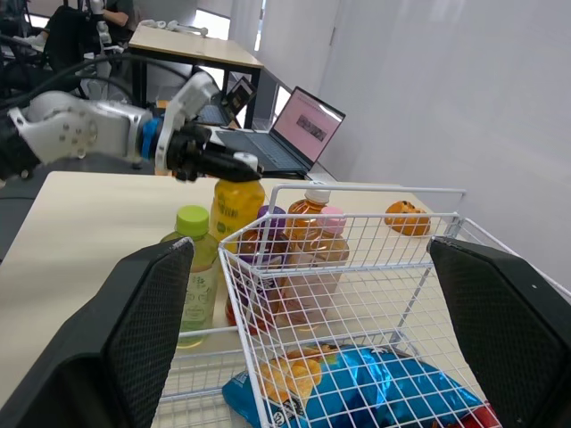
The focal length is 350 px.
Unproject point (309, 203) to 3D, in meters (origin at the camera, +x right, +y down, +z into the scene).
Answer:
(0.031, -0.019, 0.437)

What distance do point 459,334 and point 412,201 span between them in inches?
30.32

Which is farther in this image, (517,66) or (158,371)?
(517,66)

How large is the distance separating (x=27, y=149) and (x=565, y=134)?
87.3cm

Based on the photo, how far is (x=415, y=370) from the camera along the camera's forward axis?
0.941ft

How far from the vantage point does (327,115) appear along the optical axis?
3.948ft

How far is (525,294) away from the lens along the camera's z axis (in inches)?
2.58

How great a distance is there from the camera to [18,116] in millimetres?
336

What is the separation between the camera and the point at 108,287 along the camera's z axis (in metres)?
0.067

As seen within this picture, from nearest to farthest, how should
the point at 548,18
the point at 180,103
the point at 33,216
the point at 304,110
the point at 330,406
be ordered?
the point at 330,406 → the point at 180,103 → the point at 33,216 → the point at 548,18 → the point at 304,110

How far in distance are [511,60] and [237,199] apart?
73.1cm

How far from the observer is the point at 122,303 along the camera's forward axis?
63mm

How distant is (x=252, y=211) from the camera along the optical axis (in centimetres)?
41.3

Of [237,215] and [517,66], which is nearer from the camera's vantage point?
[237,215]

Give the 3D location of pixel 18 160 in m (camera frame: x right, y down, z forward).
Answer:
(-0.261, -0.057, 0.339)

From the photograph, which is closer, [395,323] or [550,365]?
[550,365]

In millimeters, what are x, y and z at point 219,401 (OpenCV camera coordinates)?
(-62, 178, 338)

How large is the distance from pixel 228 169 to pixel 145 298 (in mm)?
341

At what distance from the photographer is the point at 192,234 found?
32.8 cm

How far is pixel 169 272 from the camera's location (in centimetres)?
8.1

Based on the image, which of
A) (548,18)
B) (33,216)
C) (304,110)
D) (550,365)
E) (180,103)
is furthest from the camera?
(304,110)
